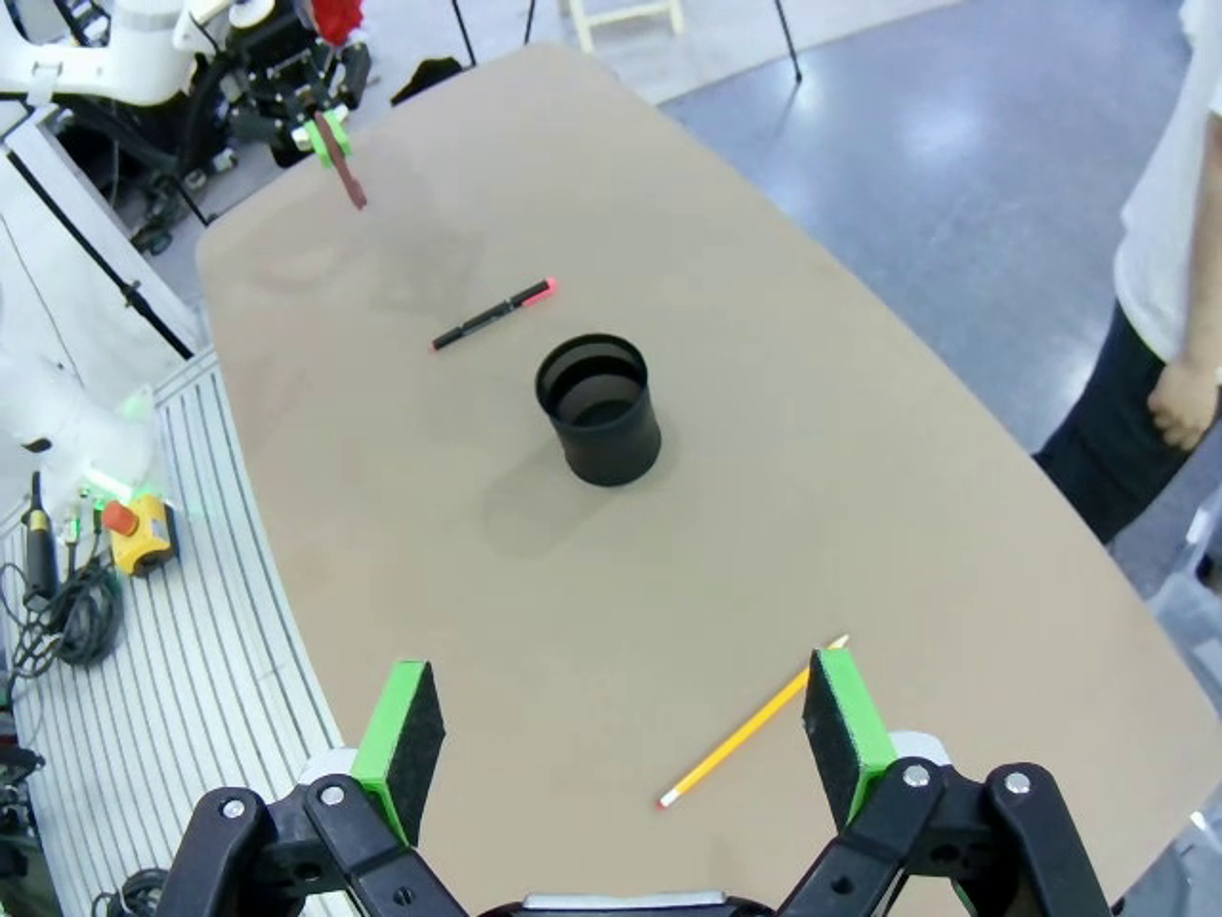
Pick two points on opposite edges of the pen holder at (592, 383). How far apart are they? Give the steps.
True span ≈ 12.3 cm
Edges: (571, 339), (637, 479)
Span in pixels = √((637 - 571)² + (479 - 339)²) = 155 px
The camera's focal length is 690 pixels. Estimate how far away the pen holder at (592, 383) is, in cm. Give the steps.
Depth = focal length × true span / span in pixels = 690 × 12.3 / 155 = 54.8 cm
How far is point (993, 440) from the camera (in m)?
0.526
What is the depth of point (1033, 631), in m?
0.455
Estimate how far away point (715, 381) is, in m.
0.592
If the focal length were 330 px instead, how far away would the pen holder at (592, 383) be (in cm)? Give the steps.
Depth = focal length × true span / span in pixels = 330 × 12.3 / 155 = 26.2 cm
